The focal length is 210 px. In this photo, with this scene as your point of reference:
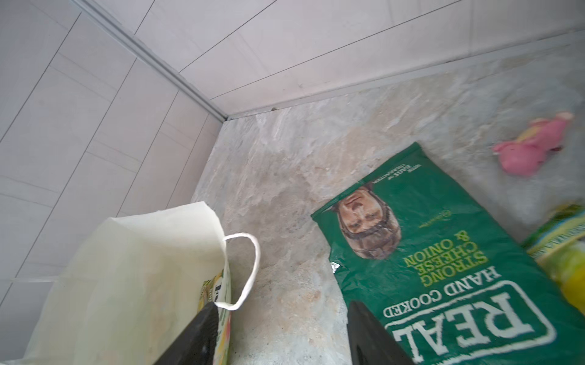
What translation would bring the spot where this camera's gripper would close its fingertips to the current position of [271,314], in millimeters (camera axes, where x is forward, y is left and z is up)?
(280, 17, -150)

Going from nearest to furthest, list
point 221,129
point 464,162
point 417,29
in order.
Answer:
point 464,162, point 417,29, point 221,129

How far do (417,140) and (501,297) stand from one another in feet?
0.709

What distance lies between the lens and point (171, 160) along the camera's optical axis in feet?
2.395

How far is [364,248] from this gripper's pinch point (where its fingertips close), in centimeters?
24.0

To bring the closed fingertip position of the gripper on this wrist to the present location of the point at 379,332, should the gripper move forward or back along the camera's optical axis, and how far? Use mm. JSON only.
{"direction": "back", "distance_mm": 23}

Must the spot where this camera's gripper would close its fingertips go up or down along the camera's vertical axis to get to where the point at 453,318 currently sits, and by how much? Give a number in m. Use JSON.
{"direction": "down", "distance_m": 0.066}

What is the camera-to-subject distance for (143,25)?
53.8cm

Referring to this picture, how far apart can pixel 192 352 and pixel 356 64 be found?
496 millimetres

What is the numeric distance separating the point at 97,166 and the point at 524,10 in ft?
3.013

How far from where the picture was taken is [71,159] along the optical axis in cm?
55.5

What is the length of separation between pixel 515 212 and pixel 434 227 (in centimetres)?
7.9

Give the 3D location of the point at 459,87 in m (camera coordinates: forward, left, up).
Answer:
(0.311, -0.269, 0.155)

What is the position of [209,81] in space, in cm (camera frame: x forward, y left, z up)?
(66.1, 23.3, 34.7)

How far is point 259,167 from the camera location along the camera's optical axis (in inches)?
21.66

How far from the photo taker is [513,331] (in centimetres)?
17.4

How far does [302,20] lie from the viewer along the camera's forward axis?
1.243ft

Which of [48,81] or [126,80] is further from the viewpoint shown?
[126,80]

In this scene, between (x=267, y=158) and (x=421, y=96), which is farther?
(x=267, y=158)

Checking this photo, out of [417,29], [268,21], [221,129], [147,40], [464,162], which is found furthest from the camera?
[221,129]

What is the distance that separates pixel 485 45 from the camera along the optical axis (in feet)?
1.023

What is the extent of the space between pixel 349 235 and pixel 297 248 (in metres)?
0.113

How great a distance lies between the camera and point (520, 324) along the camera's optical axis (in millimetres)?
173

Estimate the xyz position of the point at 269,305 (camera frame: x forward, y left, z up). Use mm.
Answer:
(384, 24, -191)

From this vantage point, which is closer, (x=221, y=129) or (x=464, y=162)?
(x=464, y=162)

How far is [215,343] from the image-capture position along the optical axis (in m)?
0.088

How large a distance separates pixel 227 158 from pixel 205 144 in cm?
19.3
